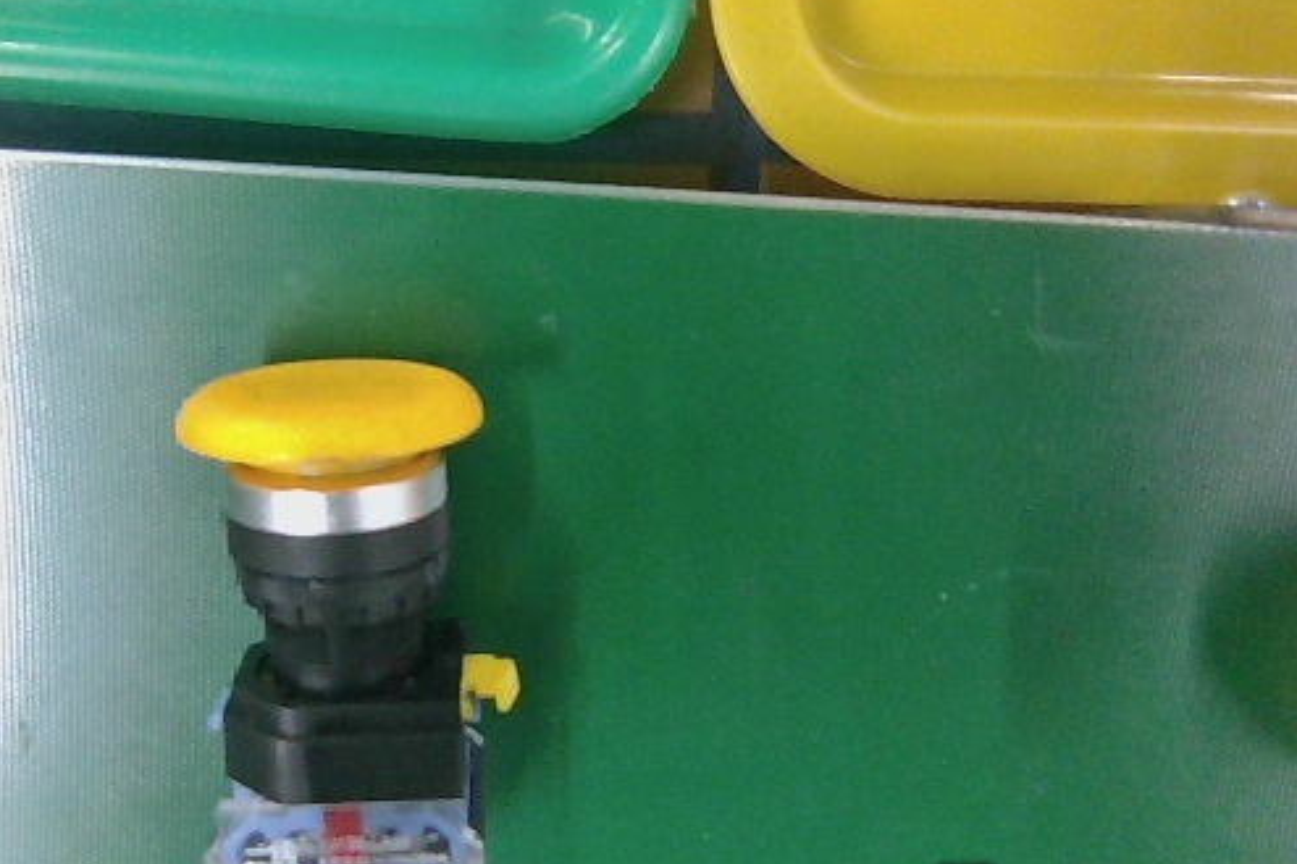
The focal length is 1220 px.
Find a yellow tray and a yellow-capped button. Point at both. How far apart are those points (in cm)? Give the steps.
Yellow tray: pixel (1064, 22), depth ≈ 23.0 cm
Yellow-capped button: pixel (311, 418), depth ≈ 15.3 cm
Difference across the image ≈ 15.2 cm
Depth difference = 23.0 − 15.3 = 7.7 cm
Distance = √(difference across the image² + depth difference²) = √(15.2² + 7.7²) = 17.0 cm
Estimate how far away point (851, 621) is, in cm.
18.3
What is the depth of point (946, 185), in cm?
20.9
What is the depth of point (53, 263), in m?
0.172
